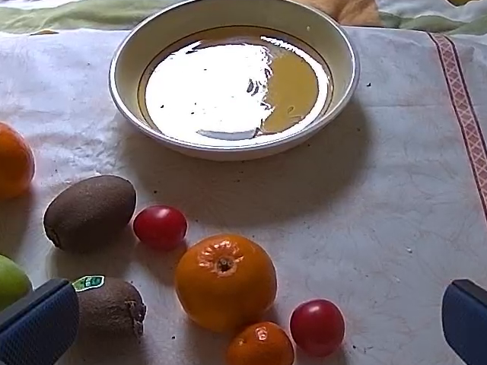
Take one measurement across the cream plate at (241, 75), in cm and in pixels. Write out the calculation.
Actual size ~ 19.8 cm
Opposite edges: (109, 76), (357, 76)
Size in pixels = 357 - 109 = 248 px
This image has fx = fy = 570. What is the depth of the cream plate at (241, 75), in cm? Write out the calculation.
Depth = focal length * actual size / size in pixels = 570 * 19.8 / 248 = 45.5 cm
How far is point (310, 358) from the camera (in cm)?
32.1
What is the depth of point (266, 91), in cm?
46.9
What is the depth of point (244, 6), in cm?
52.1
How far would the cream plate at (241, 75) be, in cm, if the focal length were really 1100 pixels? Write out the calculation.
Depth = focal length * actual size / size in pixels = 1100 * 19.8 / 248 = 87.8 cm
